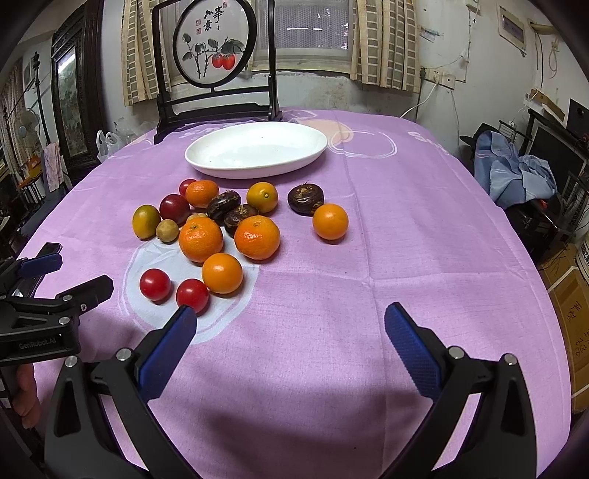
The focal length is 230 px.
After rotating the image 180 degrees, would the tomato at [192, 294] be shown higher than the orange at [330, 221]? yes
If this image were a map with north pointing down, which of the orange at [330, 221] or the tomato at [192, 294] would lie further north? the tomato
In an upside-down mirrored copy of this picture, flipped only top to bottom, which half holds the tomato at [192, 294]: right or left? left
To move the view from the orange at [330, 221] over to the tomato at [192, 294], should the camera pan left or right? left
